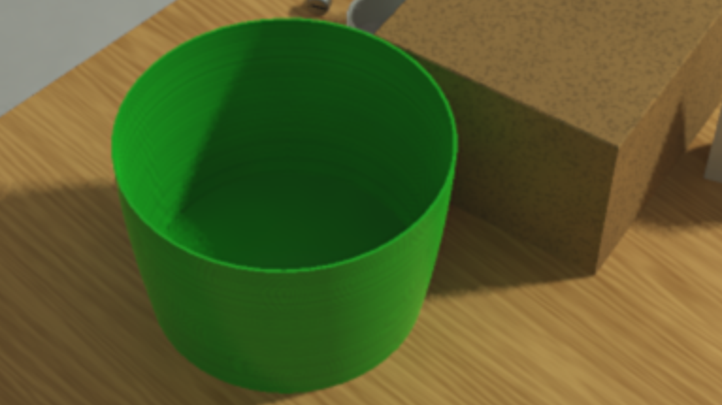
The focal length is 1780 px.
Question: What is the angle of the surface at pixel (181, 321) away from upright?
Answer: 7°

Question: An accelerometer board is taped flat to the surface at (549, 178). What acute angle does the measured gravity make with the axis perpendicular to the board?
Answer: 90°

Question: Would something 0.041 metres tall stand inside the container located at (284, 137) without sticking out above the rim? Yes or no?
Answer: Yes

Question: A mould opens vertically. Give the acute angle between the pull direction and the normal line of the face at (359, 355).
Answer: 82°

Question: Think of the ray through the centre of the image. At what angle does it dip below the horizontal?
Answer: 49°

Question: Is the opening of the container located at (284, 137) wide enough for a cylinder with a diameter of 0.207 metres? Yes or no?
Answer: No

